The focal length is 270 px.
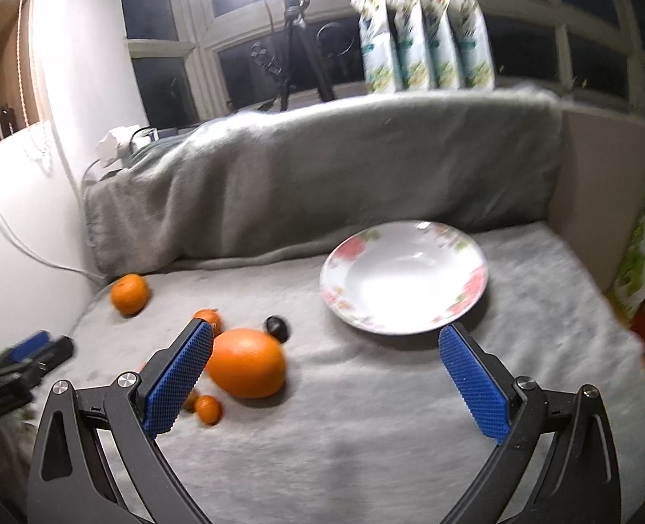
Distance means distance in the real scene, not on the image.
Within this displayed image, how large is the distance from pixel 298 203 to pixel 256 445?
0.28 metres

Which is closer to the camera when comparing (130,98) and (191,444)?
(191,444)

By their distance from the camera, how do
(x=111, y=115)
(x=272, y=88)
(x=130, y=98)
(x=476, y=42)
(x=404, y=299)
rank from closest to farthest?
(x=404, y=299)
(x=476, y=42)
(x=111, y=115)
(x=130, y=98)
(x=272, y=88)

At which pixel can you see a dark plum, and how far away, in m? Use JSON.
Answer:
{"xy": [277, 325], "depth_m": 0.275}

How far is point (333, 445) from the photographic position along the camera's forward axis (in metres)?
0.18

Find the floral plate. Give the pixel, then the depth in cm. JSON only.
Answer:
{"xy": [468, 248], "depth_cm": 28.2}

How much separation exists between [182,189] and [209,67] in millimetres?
875

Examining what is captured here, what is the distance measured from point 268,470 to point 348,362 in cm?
12.3

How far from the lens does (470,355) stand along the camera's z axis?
0.09 m

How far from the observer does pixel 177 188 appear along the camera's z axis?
340 millimetres

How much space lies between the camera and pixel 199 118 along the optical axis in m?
0.93

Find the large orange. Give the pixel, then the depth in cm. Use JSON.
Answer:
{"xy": [248, 362], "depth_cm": 20.3}

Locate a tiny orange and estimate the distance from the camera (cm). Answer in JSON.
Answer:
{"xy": [208, 409], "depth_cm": 20.6}

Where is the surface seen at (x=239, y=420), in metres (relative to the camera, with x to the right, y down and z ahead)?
(-0.074, 0.143, 0.209)

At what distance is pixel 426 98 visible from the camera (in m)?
0.26

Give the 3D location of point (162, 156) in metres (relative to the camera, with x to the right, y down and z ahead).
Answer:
(-0.239, -0.153, 0.334)

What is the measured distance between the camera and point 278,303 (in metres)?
0.33

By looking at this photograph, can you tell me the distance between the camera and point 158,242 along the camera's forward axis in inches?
15.40

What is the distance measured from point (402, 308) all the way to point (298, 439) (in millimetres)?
163

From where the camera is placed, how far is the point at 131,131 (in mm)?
345
